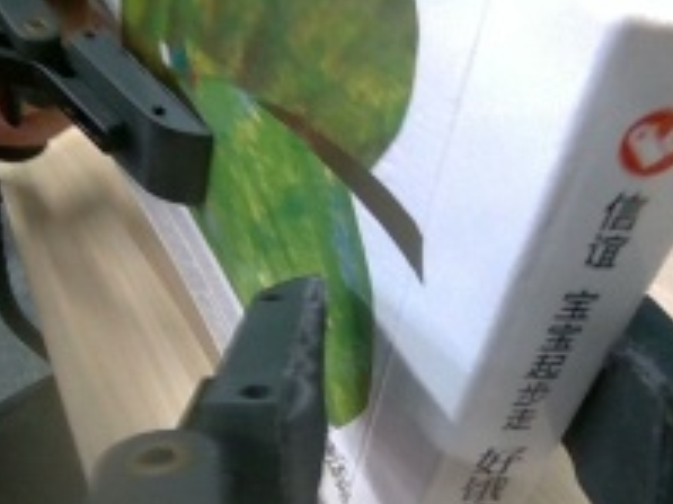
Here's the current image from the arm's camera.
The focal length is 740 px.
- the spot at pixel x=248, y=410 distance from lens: 0.067 m
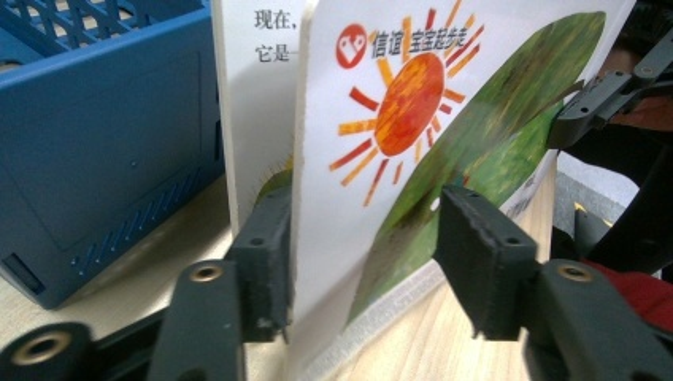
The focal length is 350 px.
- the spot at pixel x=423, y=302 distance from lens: 0.171 m
